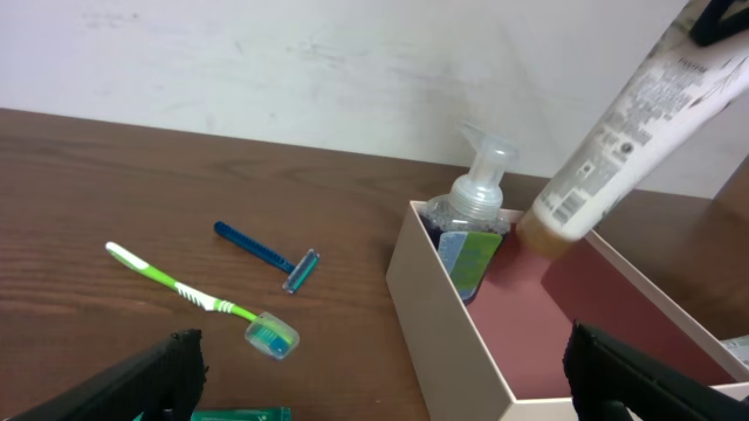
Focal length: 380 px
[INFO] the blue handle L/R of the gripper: left
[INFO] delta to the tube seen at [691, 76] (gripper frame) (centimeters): right by 19.7 / up by 4.5 / forward by 17.9
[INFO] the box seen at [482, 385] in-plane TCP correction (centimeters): right by 6.2 / down by 11.5
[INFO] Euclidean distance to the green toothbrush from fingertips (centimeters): 21.6
